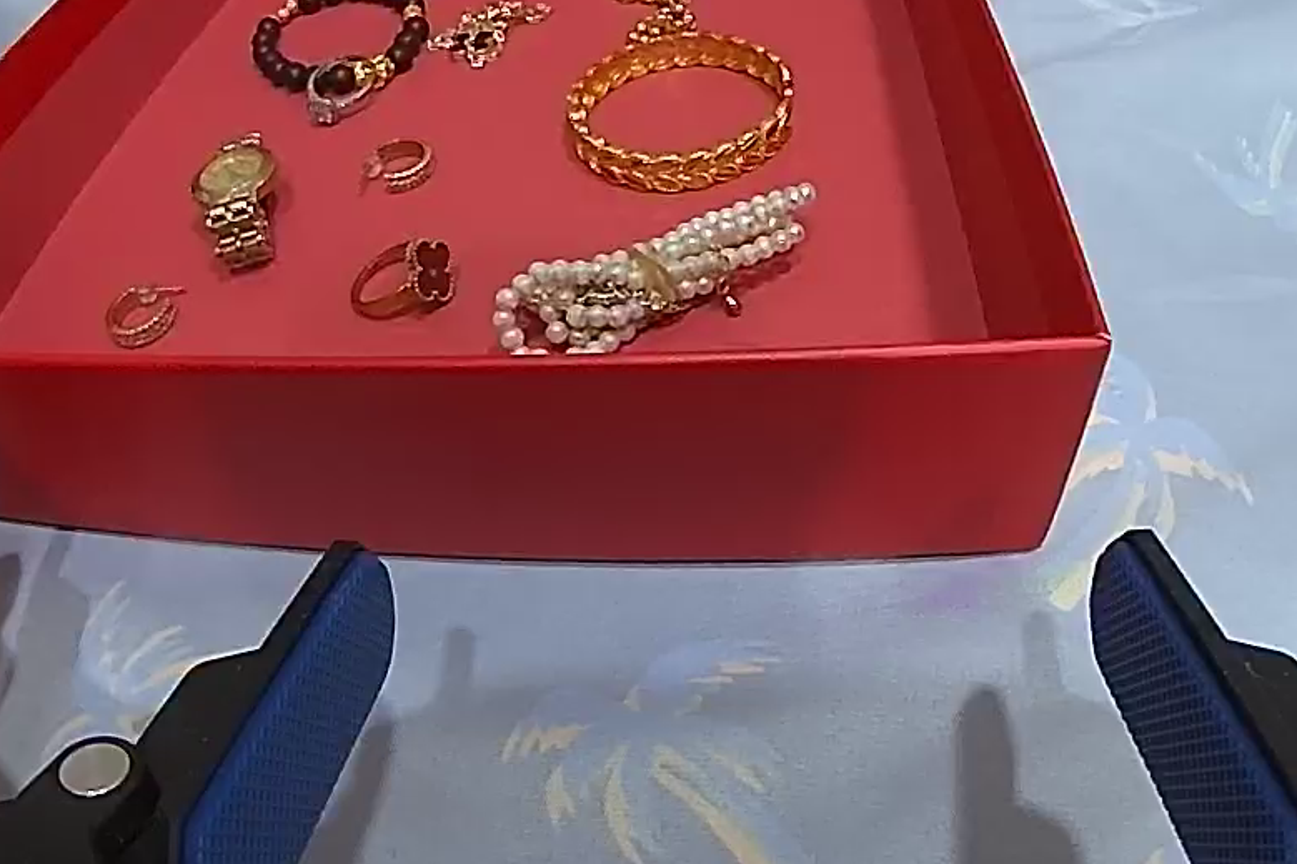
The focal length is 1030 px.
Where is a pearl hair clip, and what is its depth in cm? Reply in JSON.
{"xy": [593, 303], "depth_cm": 19.5}
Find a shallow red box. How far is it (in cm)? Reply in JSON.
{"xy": [899, 395], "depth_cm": 13.4}
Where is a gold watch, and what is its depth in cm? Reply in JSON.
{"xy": [233, 192], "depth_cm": 22.2}
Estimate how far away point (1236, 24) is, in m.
0.276
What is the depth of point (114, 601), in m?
0.154
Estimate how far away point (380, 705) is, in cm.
14.3
